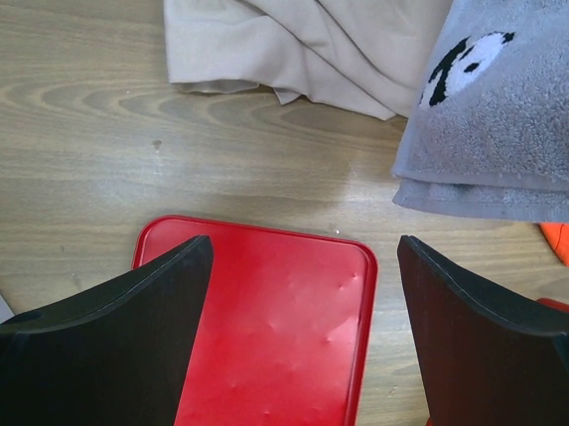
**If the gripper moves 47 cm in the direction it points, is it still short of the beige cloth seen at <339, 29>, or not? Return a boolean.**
false

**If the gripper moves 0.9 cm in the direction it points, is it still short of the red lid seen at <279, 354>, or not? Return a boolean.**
true

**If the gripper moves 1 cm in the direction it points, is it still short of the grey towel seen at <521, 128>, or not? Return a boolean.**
true

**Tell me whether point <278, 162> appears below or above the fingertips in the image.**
above

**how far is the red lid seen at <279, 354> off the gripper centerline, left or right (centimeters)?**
3 cm left

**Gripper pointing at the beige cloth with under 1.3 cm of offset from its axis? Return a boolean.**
false

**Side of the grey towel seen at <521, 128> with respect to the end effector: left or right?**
right

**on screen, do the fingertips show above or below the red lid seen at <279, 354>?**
above

